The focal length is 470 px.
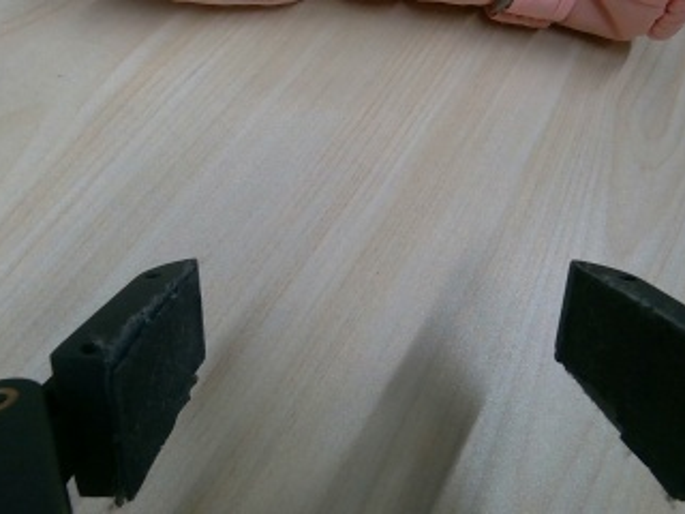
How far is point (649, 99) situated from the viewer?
169 millimetres

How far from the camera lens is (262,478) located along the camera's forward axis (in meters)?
0.105

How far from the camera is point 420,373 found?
119mm

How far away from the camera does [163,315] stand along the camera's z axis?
75 millimetres

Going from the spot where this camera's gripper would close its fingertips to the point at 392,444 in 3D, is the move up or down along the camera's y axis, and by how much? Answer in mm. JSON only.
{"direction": "down", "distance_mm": 37}

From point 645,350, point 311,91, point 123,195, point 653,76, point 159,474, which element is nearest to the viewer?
point 645,350

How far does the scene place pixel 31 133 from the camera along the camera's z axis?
0.423 ft

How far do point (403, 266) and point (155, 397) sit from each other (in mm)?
76

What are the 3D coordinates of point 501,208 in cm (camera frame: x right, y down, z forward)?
(4.9, -1.5, 14.2)

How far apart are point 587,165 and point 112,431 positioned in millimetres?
154

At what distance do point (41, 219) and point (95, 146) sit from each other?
0.083ft

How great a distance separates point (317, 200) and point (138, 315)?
7.3 centimetres

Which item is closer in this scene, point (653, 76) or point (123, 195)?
point (123, 195)

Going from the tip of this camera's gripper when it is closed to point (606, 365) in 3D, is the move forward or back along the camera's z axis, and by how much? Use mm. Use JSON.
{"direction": "back", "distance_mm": 32}

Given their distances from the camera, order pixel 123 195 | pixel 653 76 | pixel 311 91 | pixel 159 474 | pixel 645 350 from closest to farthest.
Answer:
pixel 645 350 < pixel 159 474 < pixel 123 195 < pixel 311 91 < pixel 653 76

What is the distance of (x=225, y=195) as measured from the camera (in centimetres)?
13.0

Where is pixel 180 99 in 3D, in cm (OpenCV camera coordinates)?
(-4.9, -4.8, 14.1)

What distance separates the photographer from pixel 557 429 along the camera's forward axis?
118mm

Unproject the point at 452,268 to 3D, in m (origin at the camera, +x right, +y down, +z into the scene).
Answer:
(0.031, 0.003, 0.132)

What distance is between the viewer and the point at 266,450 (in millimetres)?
107

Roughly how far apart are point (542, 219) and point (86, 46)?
0.494 ft

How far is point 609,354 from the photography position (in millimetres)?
81

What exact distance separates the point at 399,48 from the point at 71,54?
0.105 m

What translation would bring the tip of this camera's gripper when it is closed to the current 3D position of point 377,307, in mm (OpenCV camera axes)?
(0, 6, 11)

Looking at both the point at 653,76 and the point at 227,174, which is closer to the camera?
the point at 227,174

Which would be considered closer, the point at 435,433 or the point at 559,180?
the point at 435,433

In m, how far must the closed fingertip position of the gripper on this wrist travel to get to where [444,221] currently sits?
0.036
